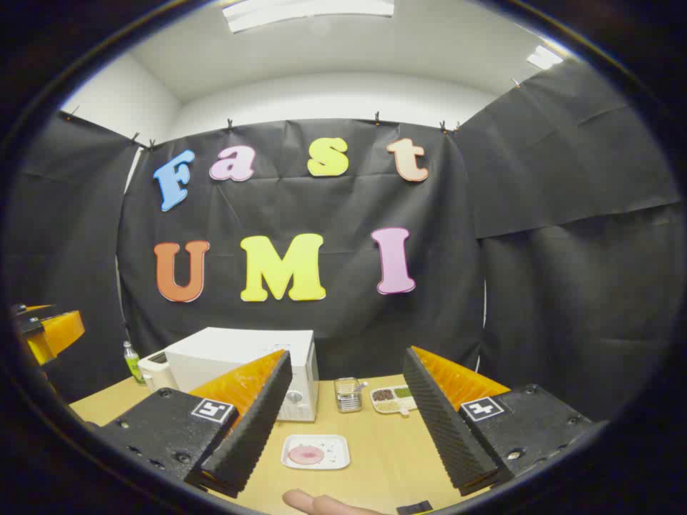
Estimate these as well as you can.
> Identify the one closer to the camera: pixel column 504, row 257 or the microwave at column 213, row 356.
The microwave at column 213, row 356
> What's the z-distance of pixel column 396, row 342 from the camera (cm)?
106cm
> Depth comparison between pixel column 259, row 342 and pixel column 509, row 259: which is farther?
Pixel column 509, row 259
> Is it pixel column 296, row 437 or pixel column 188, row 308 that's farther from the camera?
Pixel column 188, row 308
